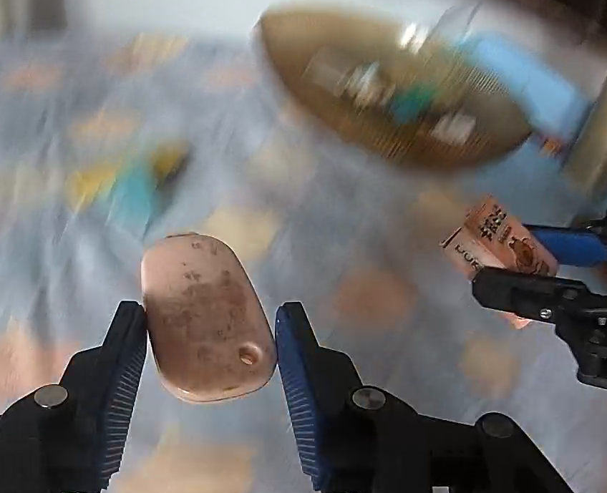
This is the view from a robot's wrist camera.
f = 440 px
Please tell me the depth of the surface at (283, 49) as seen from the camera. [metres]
about 0.400 m

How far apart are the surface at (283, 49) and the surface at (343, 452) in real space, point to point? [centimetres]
about 39.9 cm

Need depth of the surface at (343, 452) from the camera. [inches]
about 2.9 in

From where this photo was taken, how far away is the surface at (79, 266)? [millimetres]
about 213 mm

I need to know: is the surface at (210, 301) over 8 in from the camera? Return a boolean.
false

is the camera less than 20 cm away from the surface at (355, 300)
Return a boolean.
false

